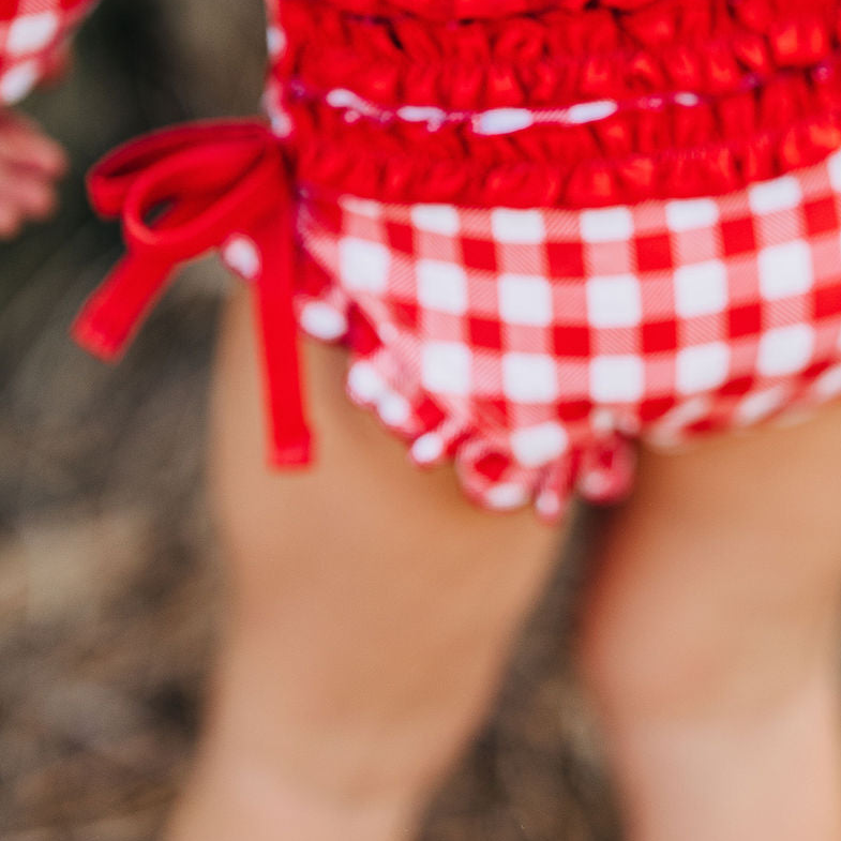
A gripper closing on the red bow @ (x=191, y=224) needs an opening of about 74 mm.
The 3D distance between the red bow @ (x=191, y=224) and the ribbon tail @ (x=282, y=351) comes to 48 mm.
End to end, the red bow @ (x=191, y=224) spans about 109 mm.
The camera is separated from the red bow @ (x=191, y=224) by 723 mm.
